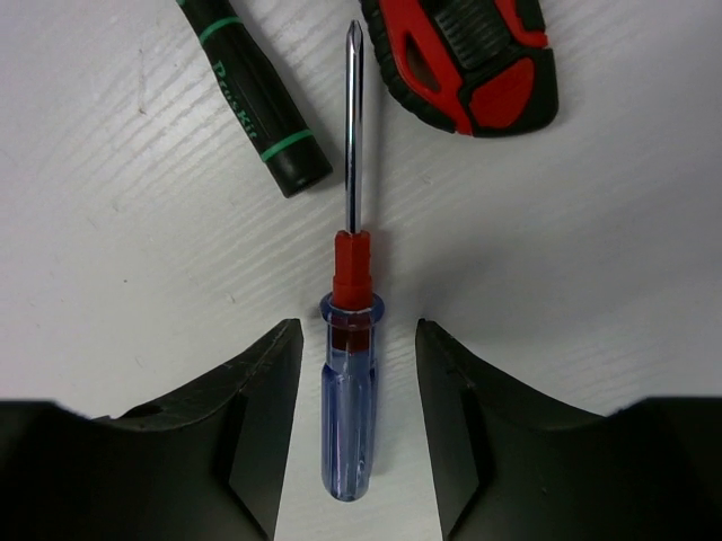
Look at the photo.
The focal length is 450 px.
Which is further off, the point at (571, 85) or the point at (65, 118)? -> The point at (65, 118)
Which of the point at (452, 49) and the point at (623, 461) is the camera farther from? -> The point at (452, 49)
I'd like the distance from the camera to the point at (122, 28). -> 5.2 inches
Can you tell how far the point at (633, 207) is from the camera? -> 4.8 inches
